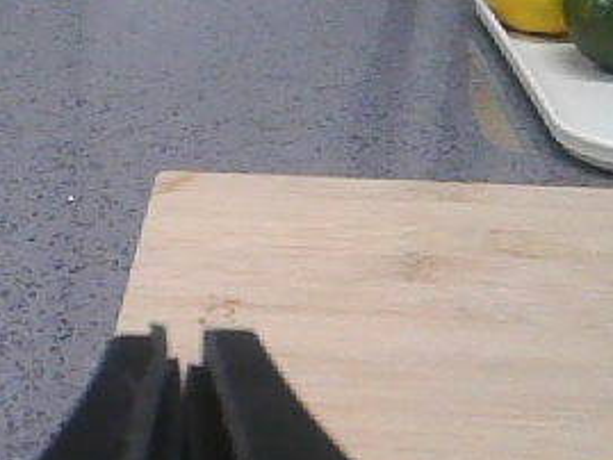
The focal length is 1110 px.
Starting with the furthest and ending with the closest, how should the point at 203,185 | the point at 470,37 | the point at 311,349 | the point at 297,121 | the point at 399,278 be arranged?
the point at 470,37, the point at 297,121, the point at 203,185, the point at 399,278, the point at 311,349

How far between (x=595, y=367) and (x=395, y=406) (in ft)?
0.177

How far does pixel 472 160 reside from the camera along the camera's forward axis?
17.72 inches

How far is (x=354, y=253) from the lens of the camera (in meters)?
0.332

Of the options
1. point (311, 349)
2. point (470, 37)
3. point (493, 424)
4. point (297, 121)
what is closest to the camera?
point (493, 424)

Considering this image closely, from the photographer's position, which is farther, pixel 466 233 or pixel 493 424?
pixel 466 233

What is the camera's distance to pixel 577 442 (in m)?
0.258

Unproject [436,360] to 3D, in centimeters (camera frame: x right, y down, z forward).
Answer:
(3.1, 3.2, 28.4)

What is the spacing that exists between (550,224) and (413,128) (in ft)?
0.425

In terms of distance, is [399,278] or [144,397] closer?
[144,397]

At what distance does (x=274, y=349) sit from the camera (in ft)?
0.929

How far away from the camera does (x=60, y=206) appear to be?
389 millimetres

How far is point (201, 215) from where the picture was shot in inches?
13.75

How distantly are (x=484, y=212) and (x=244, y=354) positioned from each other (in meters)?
0.255

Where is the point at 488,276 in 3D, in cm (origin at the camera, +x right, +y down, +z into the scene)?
(5.1, 1.3, 32.6)

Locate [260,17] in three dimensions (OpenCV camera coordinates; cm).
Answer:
(-2.6, -12.2, 63.5)

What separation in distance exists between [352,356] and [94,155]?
0.612ft

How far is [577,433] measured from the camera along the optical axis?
0.261m

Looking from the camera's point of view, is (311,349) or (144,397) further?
(311,349)

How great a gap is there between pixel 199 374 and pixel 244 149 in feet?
1.097

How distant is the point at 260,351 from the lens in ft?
0.389

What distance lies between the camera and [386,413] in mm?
263
